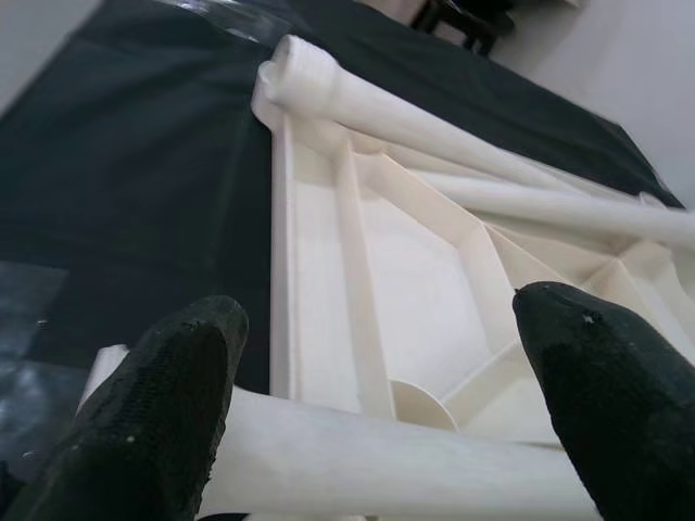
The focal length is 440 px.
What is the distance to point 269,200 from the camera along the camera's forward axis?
0.333m

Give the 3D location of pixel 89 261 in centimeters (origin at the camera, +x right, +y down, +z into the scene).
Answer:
(-15.0, 0.1, 25.0)

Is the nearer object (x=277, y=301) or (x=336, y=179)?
(x=277, y=301)

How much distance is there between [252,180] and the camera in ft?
1.109

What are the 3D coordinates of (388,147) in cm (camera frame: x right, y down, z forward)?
(2.9, -9.4, 37.0)

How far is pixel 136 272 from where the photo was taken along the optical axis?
25.7cm

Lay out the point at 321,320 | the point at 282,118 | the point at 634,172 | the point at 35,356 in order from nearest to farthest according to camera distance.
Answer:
the point at 35,356, the point at 321,320, the point at 282,118, the point at 634,172

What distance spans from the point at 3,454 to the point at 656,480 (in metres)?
0.232

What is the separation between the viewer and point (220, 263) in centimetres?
28.3

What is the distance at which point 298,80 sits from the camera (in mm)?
317

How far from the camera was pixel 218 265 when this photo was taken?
28.2 cm

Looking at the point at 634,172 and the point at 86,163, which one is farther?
the point at 634,172

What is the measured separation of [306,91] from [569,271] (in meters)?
0.290

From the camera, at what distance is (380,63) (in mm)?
546

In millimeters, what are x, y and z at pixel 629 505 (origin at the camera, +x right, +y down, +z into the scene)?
(41, 37, 66)

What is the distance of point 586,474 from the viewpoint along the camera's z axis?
0.247ft

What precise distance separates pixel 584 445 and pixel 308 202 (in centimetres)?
26.9

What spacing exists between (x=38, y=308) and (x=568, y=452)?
0.246 m

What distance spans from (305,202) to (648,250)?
1.254ft

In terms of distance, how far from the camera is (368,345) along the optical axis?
0.261 metres

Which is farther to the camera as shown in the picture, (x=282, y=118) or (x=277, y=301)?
(x=282, y=118)

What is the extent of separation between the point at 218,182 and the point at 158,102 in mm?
91

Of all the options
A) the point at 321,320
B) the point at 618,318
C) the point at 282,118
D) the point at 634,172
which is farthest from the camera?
the point at 634,172
